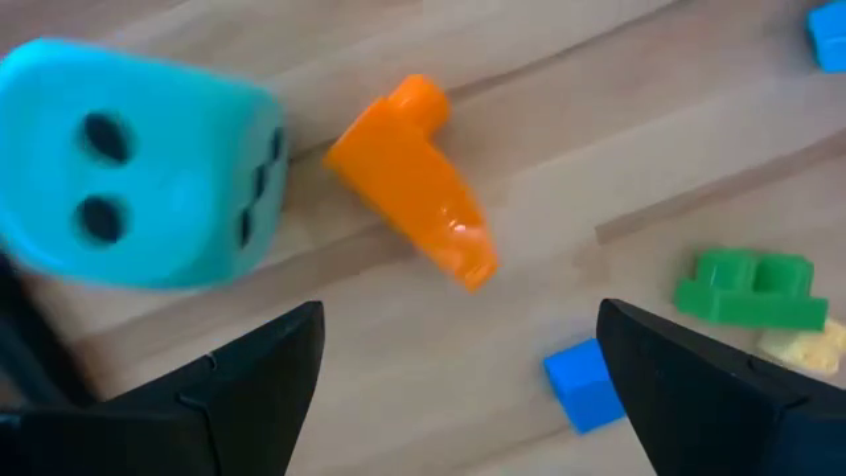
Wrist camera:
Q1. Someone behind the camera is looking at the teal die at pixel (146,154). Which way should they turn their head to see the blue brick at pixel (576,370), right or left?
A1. right

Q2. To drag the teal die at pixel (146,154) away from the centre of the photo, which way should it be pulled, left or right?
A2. left

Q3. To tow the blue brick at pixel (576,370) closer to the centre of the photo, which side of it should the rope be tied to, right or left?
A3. left

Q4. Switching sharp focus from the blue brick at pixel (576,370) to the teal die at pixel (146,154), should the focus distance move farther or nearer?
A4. nearer

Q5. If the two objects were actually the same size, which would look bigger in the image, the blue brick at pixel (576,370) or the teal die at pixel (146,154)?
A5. the teal die

